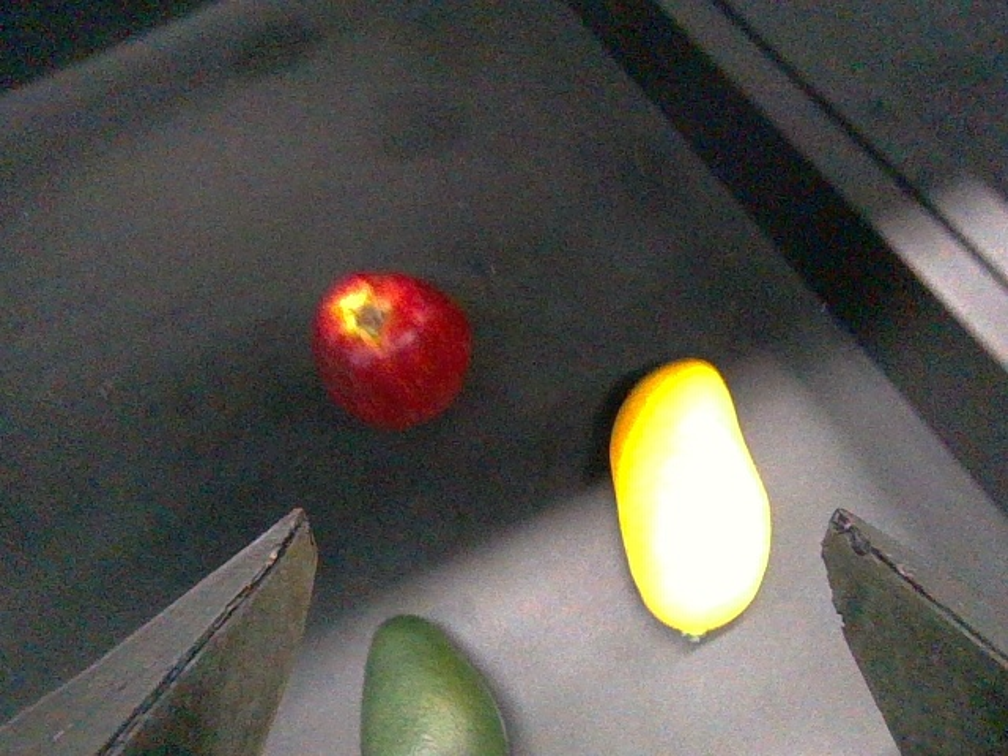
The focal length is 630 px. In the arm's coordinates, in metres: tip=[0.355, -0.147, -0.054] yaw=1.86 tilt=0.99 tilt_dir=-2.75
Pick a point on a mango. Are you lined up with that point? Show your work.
Mango: at (690, 492)
Spot straight below the gripper: (587, 636)
Offset right in the picture ≈ 0.046 m
Offset up in the picture ≈ 0.052 m
Picture right, in the arm's axes = (cos(yaw), sin(yaw)) = (cos(1.86), sin(1.86)) = (-0.285, 0.958)
Picture up, in the arm's axes = (-sin(yaw), cos(yaw)) = (-0.958, -0.285)
Move = offset right · picture right + offset up · picture up = 0.046 · (-0.285, 0.958) + 0.052 · (-0.958, -0.285) = (-0.063, 0.029) m
Goal = tip + move = (0.355, -0.147) + (-0.063, 0.029) = (0.292, -0.118) m
Length of the move = √((-0.063)² + 0.029²) = 0.069 m
Lined up (within 0.02 m)? 0.069 ≥ 0.02, so no
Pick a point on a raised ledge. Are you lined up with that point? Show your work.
Raised ledge: at (882, 207)
Spot straight below the gripper: (587, 636)
Offset right in the picture ≈ 0.140 m
Offset up in the picture ≈ 0.171 m
Picture right, in the arm's axes = (cos(yaw), sin(yaw)) = (cos(1.86), sin(1.86)) = (-0.285, 0.958)
Picture up, in the arm's axes = (-sin(yaw), cos(yaw)) = (-0.958, -0.285)
Move = offset right · picture right + offset up · picture up = 0.140 · (-0.285, 0.958) + 0.171 · (-0.958, -0.285) = (-0.204, 0.085) m
Goal = tip + move = (0.355, -0.147) + (-0.204, 0.085) = (0.151, -0.062) m
Length of the move = √((-0.204)² + 0.085²) = 0.221 m
Lined up (within 0.02 m)? 0.221 ≥ 0.02, so no
